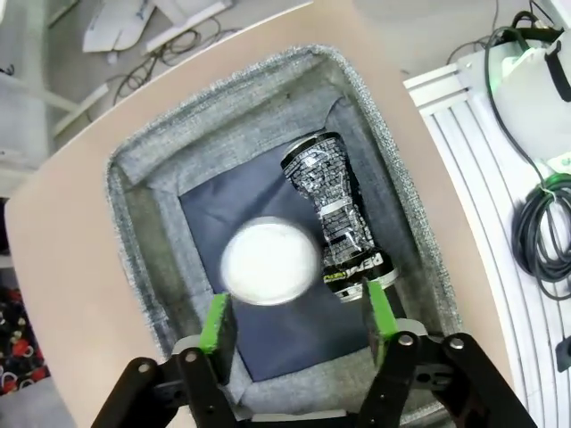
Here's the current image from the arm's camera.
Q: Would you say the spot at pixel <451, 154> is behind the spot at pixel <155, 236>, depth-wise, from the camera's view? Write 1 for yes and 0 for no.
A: 1
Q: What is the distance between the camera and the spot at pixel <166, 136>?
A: approx. 25.5 cm
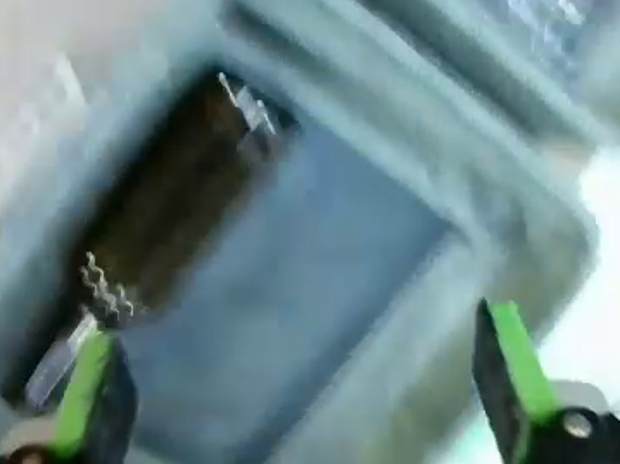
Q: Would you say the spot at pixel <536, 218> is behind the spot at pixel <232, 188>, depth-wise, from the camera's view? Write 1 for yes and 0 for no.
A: 1
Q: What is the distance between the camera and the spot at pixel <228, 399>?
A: approx. 33.8 cm
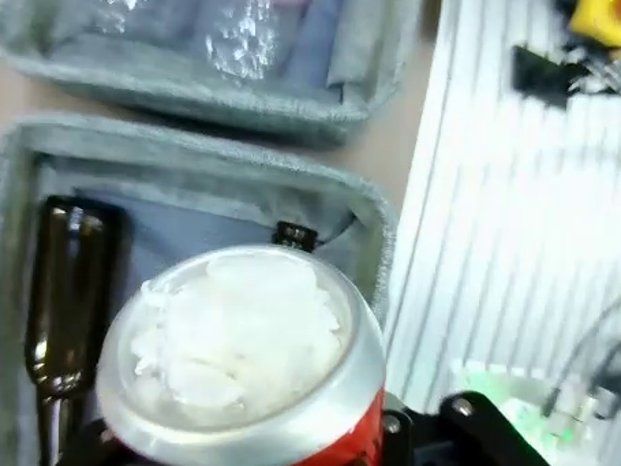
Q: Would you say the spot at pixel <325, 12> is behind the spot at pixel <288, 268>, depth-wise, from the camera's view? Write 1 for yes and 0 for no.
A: 1
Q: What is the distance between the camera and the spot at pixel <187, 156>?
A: approx. 24.8 cm
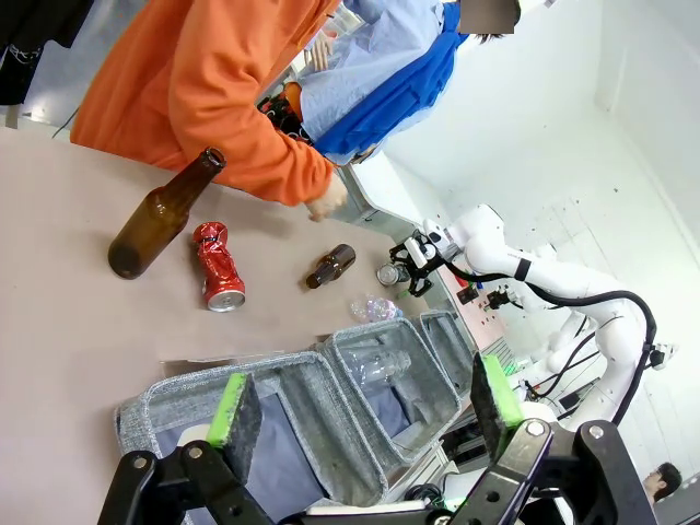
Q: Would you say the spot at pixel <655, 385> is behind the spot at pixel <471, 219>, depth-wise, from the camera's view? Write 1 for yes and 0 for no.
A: 1
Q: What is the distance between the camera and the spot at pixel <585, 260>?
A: approx. 313.8 cm
